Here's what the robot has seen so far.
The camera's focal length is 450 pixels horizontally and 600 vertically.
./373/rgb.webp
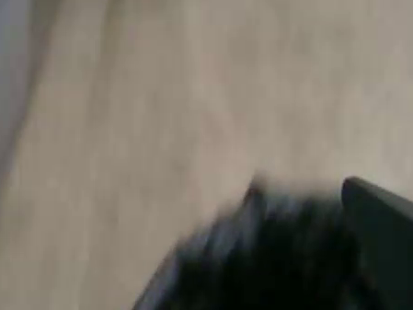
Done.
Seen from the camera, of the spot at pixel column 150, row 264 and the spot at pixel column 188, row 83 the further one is the spot at pixel column 188, row 83.
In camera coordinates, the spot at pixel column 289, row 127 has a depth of 84.9 cm.
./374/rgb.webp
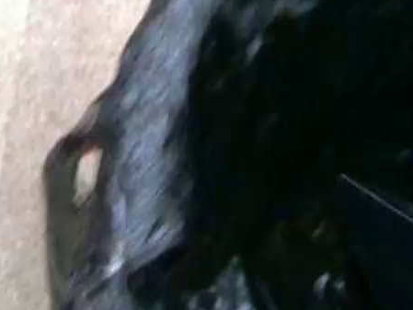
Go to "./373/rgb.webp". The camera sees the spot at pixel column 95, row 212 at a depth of 68.2 cm.
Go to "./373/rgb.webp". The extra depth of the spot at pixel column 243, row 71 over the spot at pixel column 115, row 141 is 16.8 cm.
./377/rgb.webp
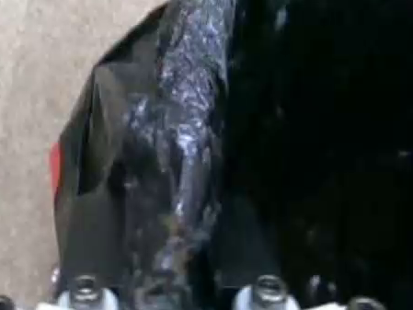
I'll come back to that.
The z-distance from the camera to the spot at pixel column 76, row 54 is 39.6 cm.
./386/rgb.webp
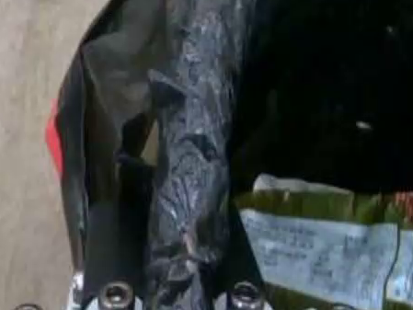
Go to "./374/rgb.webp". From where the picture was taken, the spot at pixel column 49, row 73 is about 39.0 cm away.
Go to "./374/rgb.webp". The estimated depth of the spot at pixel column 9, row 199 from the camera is 34.5 cm.
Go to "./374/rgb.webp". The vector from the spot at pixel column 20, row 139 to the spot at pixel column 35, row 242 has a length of 7.0 cm.
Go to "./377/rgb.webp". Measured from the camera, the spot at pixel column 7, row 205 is 33.3 cm away.
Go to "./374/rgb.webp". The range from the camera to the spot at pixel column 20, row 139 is 36.4 cm.
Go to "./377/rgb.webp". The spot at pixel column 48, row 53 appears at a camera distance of 38.8 cm.
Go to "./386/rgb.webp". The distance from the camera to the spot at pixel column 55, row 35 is 56.2 cm.
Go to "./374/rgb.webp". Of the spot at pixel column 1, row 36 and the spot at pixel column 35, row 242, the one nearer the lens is the spot at pixel column 35, row 242.
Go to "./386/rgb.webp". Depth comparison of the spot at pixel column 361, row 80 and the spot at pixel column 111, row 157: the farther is the spot at pixel column 361, row 80.
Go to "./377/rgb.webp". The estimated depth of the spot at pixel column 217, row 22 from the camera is 11.7 cm.
